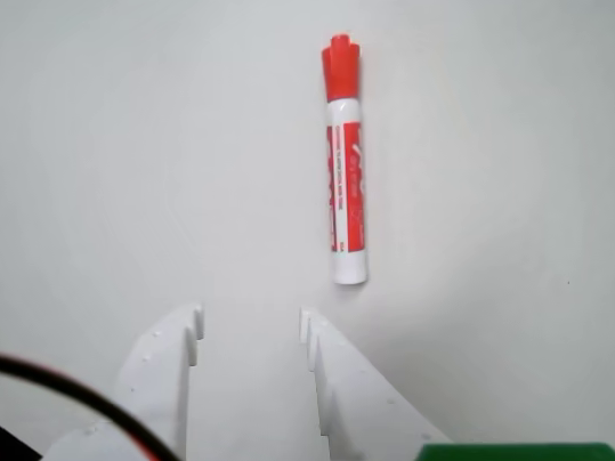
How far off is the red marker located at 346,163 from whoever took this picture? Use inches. Roughly 7.4 in
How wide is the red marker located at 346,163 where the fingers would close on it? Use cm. Roughly 1.6 cm
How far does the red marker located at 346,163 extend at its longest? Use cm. Roughly 11.7 cm
